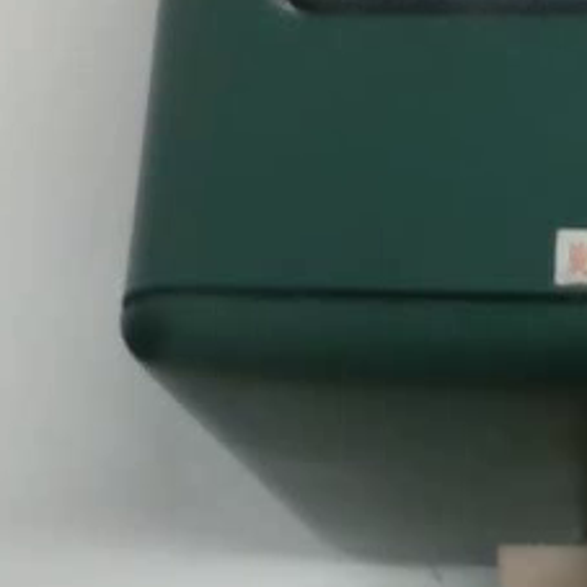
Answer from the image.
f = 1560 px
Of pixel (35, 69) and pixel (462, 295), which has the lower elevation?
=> pixel (35, 69)
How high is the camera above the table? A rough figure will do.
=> 31 cm
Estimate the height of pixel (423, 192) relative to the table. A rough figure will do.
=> 16 cm
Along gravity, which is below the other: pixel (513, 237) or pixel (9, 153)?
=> pixel (9, 153)
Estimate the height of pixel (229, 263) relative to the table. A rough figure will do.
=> 16 cm
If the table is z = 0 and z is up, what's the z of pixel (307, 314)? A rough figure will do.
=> 16 cm
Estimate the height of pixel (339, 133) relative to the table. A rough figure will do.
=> 16 cm
